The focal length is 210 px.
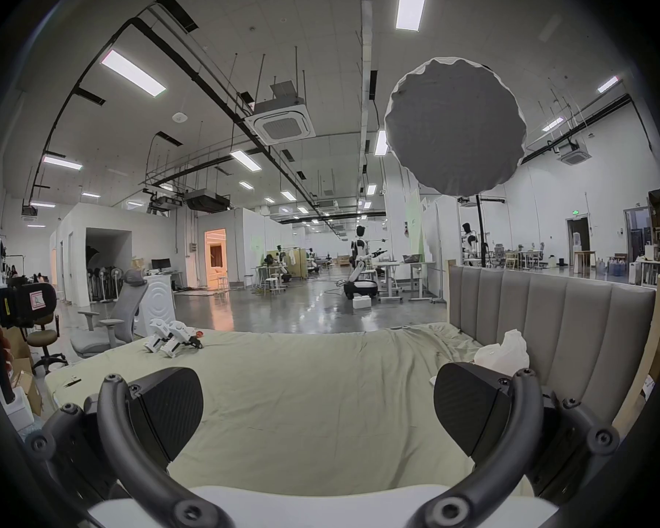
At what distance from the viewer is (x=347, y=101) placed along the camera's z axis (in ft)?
15.177

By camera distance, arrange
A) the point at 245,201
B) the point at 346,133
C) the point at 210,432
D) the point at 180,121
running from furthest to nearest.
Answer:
the point at 245,201
the point at 346,133
the point at 180,121
the point at 210,432

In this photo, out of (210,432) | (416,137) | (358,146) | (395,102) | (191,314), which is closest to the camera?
(210,432)

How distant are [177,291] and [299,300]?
202.07 inches

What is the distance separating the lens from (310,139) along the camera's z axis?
21.177ft

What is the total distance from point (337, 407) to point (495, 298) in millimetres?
725

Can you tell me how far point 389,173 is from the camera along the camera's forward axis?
240.56 inches

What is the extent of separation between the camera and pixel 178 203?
6453mm

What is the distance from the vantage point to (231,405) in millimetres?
522

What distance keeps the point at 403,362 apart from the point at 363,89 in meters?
4.618

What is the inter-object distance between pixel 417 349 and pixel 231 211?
8.050m

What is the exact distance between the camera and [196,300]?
5038 mm

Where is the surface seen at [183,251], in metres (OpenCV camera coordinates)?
(-5.531, -0.466, 6.609)

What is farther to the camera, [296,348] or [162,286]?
[162,286]

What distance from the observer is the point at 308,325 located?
2.928 m

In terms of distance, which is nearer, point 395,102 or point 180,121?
point 395,102

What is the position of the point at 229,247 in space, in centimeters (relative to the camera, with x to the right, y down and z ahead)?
(-373.3, -61.1, 717.4)

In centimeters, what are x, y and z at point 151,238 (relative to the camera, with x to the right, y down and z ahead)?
(-658.7, -94.9, 580.6)

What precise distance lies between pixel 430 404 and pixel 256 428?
0.505 meters

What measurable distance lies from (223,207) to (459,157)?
8.018 m

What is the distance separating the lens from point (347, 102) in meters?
4.684

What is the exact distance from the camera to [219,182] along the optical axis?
700.2cm

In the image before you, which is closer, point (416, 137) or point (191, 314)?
point (416, 137)
